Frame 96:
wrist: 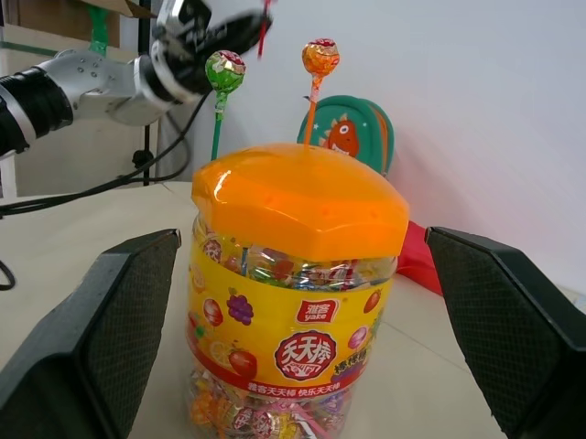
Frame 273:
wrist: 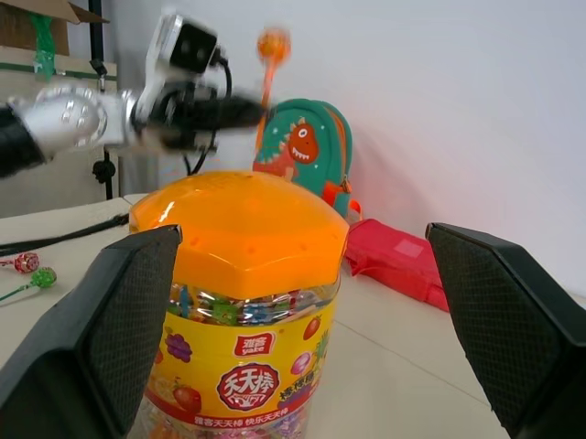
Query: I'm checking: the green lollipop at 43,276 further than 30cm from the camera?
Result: yes
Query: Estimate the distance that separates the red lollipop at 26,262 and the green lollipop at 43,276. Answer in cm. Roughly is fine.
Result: Looks like 3cm.
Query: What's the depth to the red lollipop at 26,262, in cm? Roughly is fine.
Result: The red lollipop at 26,262 sits about 44cm away.
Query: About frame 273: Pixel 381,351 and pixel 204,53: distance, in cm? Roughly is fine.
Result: My estimate is 35cm.
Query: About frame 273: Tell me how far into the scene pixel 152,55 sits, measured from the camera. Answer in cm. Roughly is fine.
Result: Approximately 32cm.
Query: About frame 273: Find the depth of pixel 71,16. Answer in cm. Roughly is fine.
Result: Depth: 104cm.
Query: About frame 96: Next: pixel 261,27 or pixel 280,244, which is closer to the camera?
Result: Pixel 280,244.
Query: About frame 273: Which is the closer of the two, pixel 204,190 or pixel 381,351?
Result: Pretty sure it's pixel 204,190.
